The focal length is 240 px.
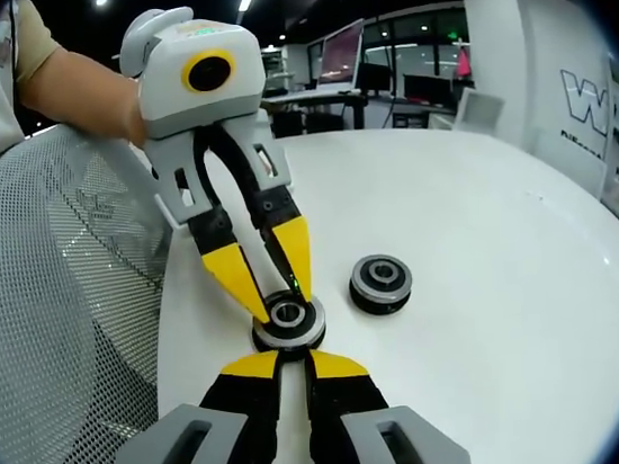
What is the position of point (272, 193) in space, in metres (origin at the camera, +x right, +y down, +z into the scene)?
(-0.021, -0.022, 0.134)

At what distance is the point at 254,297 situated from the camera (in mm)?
120

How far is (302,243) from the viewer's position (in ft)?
0.438

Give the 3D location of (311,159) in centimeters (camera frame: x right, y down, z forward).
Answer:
(0.4, -12.8, 40.7)

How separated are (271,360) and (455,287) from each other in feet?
0.485

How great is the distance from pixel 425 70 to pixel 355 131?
130.89 inches

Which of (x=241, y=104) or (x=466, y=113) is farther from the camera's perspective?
(x=466, y=113)

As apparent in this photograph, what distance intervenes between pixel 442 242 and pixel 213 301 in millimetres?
208

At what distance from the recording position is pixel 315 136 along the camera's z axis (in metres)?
0.553

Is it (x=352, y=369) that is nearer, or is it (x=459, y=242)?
(x=352, y=369)

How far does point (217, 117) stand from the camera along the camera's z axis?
11.2 cm

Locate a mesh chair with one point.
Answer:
(45, 320)

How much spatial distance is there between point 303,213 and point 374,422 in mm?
220

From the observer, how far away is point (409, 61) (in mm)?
2772

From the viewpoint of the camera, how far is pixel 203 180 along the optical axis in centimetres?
12.4

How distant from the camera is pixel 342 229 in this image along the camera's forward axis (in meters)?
0.227

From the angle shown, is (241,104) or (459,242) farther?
(459,242)

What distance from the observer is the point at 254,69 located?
0.093 metres
